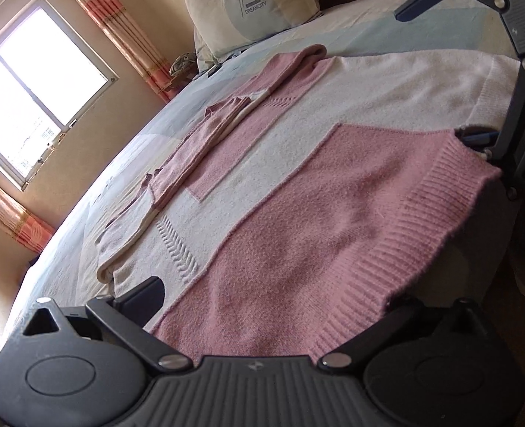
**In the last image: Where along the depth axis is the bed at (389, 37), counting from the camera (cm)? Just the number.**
33.8

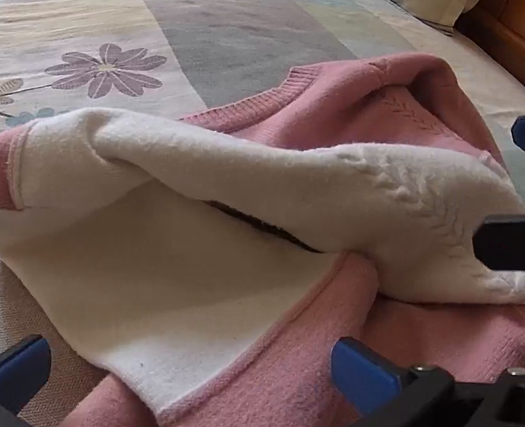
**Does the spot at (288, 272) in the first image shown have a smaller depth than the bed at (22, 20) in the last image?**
yes

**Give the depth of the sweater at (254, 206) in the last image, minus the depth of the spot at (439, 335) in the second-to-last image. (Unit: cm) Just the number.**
11.5

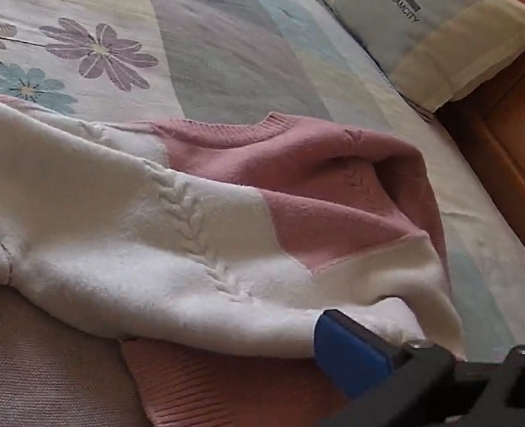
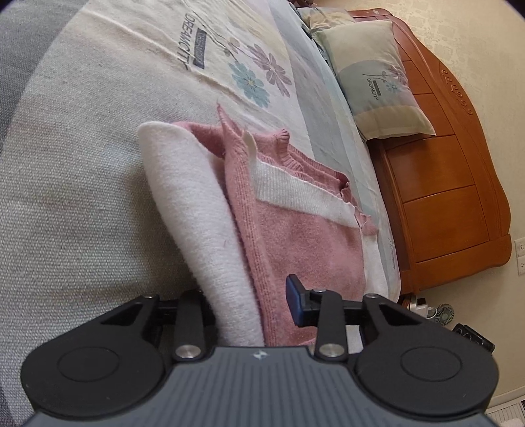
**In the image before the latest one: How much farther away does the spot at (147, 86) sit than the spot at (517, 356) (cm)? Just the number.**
32.2

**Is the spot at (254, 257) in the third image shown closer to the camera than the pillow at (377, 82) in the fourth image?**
yes

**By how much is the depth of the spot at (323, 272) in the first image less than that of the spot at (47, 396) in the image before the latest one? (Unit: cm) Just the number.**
3.1

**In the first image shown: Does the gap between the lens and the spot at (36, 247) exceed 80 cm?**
yes

